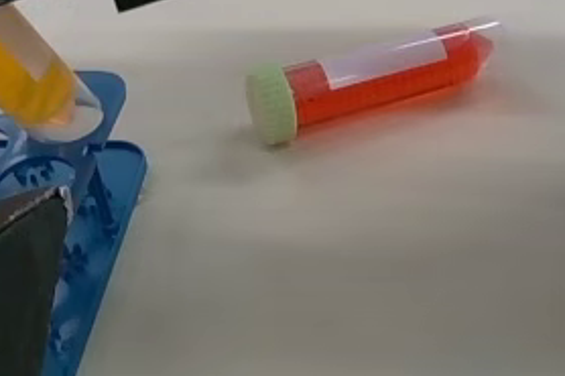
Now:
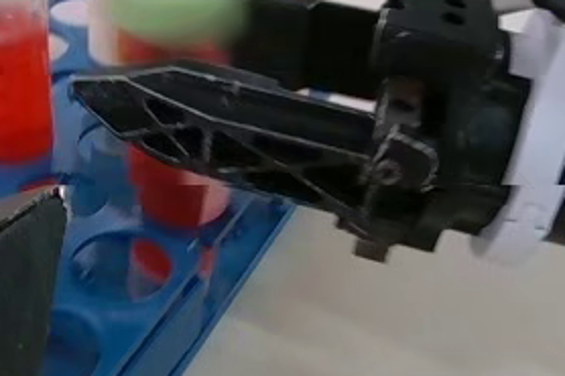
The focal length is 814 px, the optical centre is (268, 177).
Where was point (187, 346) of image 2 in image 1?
out of view
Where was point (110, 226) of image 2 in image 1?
out of view
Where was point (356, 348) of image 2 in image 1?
[221, 327]
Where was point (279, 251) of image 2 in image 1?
[128, 259]
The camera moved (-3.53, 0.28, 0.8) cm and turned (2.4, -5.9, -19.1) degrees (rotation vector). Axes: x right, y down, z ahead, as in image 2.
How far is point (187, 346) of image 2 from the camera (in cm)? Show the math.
Same point in image 1: out of view, so can't triangulate
Depth ≈ 25.2 cm
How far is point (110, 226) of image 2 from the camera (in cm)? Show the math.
Same point in image 1: out of view, so can't triangulate
Depth ≈ 23.3 cm
